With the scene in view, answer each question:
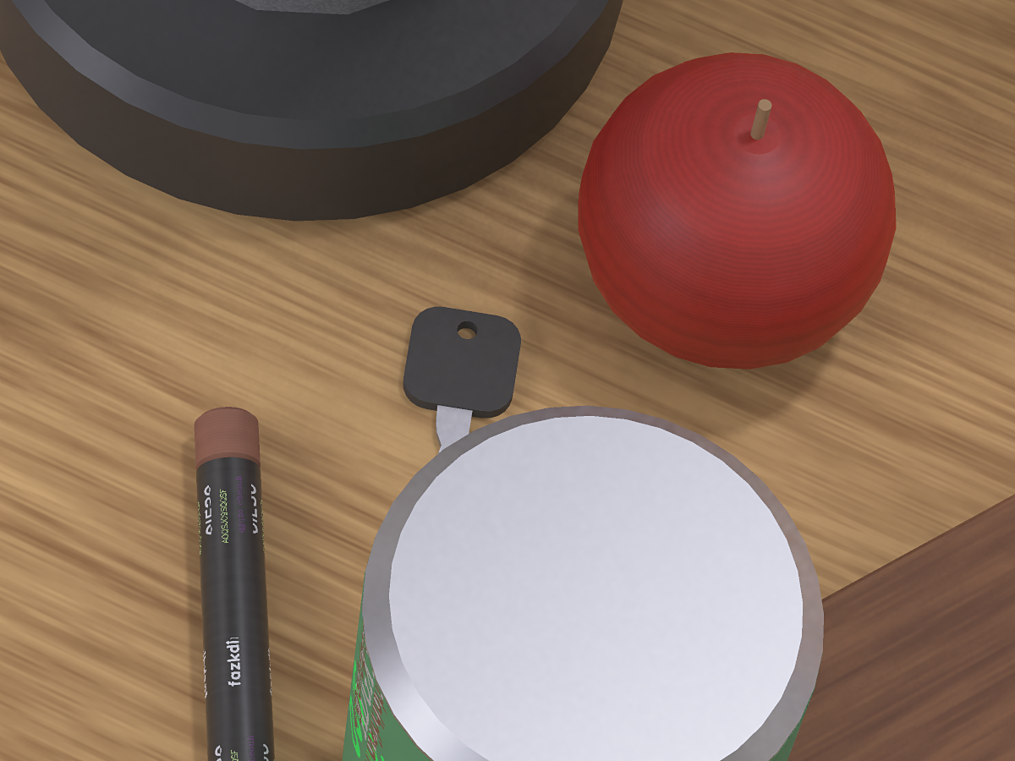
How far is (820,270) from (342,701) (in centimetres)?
12.0

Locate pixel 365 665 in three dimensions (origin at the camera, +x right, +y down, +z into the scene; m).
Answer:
(-0.023, 0.045, 0.620)

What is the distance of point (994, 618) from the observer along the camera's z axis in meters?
0.717

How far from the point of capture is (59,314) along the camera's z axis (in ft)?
2.494

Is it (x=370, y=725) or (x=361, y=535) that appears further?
(x=361, y=535)

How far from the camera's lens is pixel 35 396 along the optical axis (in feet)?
2.465

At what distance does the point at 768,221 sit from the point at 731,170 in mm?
12

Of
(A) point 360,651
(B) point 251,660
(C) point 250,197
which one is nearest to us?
(A) point 360,651

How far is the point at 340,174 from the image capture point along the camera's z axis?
0.756 metres

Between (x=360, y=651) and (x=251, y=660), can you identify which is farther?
(x=251, y=660)

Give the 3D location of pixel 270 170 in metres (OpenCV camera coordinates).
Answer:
(-0.046, -0.041, 0.754)

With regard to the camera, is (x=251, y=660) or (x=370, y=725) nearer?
(x=370, y=725)

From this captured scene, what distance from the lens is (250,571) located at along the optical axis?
725 millimetres

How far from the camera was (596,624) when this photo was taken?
617 mm

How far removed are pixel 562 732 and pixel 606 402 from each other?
0.532ft

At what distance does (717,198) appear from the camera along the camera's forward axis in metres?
0.722

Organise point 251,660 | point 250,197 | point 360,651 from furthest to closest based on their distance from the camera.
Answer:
point 250,197 → point 251,660 → point 360,651

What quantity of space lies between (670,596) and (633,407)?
14.4cm

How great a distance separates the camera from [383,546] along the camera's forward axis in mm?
622

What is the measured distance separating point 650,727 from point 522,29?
7.66 inches

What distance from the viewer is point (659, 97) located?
28.99 inches

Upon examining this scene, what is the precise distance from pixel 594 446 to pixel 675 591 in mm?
28

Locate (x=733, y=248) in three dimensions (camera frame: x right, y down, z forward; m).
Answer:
(0.042, -0.024, 0.722)
